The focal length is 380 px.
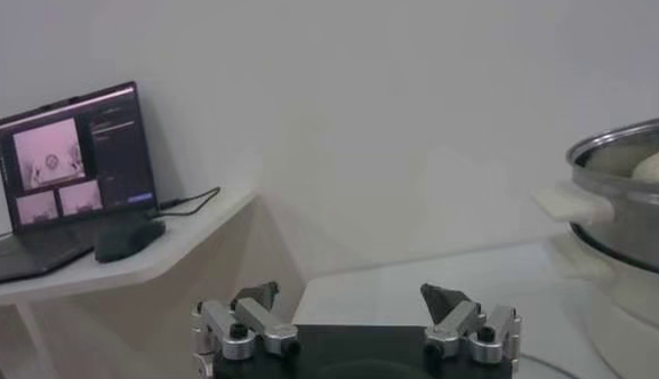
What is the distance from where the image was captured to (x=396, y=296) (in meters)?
0.618

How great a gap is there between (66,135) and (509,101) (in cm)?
84.5

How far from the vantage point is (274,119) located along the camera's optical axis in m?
0.715

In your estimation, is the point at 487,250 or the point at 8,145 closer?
the point at 487,250

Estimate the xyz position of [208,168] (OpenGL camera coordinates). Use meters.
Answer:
(-0.244, 0.042, -0.764)

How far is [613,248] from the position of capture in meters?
0.319

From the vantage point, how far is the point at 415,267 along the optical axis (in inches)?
27.22

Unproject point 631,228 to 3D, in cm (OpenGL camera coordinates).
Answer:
(24.6, -3.2, -29.7)

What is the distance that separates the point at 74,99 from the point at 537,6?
0.858 metres

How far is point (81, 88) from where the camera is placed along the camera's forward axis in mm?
778

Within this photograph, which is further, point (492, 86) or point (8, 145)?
point (8, 145)

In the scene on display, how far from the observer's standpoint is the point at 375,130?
2.240 feet

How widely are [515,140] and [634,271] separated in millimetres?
378

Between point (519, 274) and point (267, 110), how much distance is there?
1.703 feet

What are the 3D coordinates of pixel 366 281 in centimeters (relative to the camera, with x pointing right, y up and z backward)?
(6.8, -17.1, -69.5)

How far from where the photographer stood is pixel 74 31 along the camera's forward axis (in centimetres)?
75.3

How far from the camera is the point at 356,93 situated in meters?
0.674

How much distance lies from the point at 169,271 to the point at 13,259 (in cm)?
29.2

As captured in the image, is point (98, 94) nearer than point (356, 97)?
No

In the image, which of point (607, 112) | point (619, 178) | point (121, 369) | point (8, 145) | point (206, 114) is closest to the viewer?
point (619, 178)

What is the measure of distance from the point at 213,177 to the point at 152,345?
0.456m

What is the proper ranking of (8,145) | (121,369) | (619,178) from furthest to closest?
(121,369) > (8,145) > (619,178)

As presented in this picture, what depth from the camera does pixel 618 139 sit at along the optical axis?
0.422m
